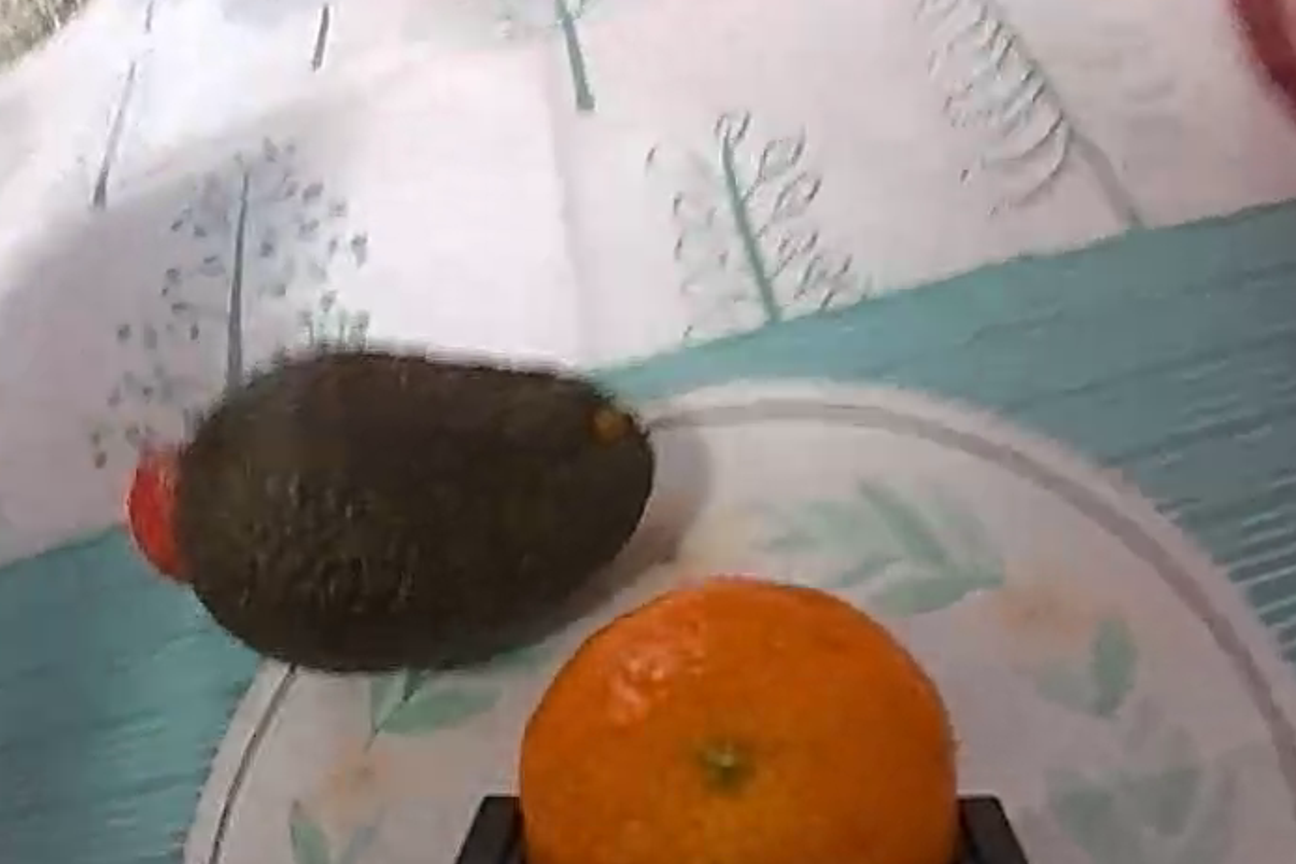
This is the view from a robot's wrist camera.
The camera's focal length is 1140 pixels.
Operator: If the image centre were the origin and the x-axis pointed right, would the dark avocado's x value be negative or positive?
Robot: Negative.
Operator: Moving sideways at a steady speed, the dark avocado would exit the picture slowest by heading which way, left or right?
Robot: Right.
